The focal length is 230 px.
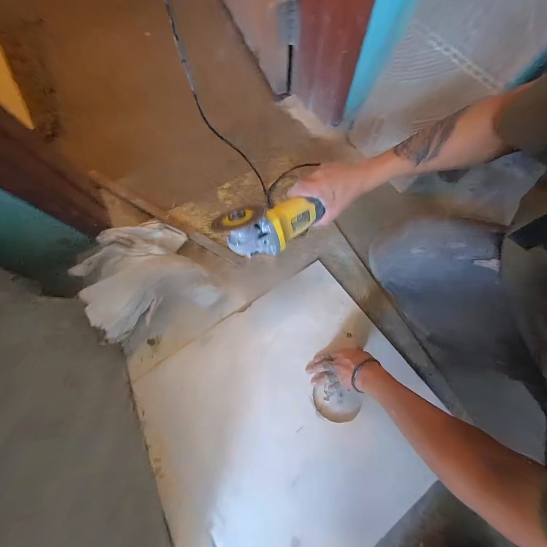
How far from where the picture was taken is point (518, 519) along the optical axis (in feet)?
0.711

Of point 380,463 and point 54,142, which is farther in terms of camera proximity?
point 54,142

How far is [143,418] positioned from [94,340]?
231mm

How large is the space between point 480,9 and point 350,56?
292 millimetres

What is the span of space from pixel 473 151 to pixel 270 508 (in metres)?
0.817

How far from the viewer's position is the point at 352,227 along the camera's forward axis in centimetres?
70.3

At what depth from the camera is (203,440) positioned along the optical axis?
0.570 m

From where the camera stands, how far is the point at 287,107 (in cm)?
84.6

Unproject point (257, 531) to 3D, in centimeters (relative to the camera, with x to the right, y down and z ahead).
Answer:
(-3.5, 57.7, 51.5)

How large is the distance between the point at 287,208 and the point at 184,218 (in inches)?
16.67

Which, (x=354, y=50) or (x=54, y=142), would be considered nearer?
(x=354, y=50)

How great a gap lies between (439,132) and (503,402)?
23.83 inches

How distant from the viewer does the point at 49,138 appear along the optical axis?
953mm

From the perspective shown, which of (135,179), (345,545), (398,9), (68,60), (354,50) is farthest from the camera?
(68,60)

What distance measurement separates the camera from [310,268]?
657mm

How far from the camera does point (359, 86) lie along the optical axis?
725 millimetres

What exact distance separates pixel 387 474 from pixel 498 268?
0.566 metres

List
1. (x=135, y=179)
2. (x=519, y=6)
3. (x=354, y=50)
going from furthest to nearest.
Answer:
(x=135, y=179), (x=354, y=50), (x=519, y=6)

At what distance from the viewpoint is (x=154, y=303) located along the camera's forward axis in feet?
1.885

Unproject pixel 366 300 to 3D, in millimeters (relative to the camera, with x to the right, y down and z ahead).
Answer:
(258, 74, 639)

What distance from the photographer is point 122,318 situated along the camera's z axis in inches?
21.21

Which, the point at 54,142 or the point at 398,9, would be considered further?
the point at 54,142

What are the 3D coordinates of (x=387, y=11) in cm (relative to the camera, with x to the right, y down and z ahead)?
(27.7, -64.0, 56.1)
